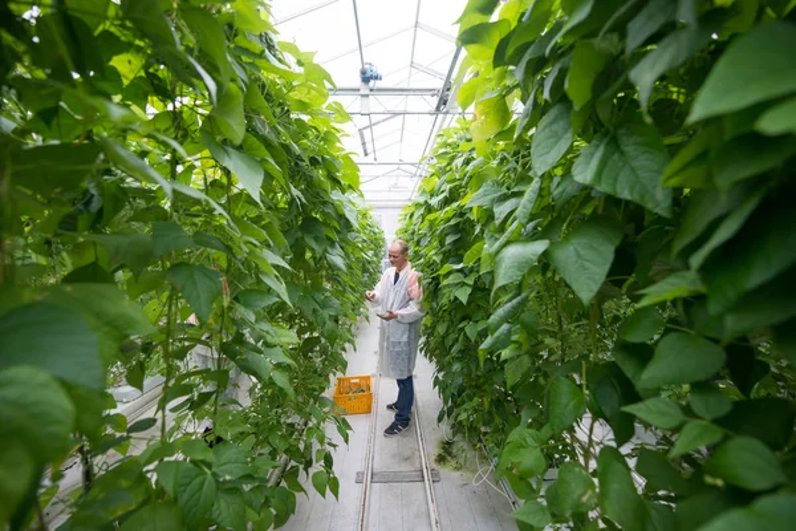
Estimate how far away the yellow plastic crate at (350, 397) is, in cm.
259.8
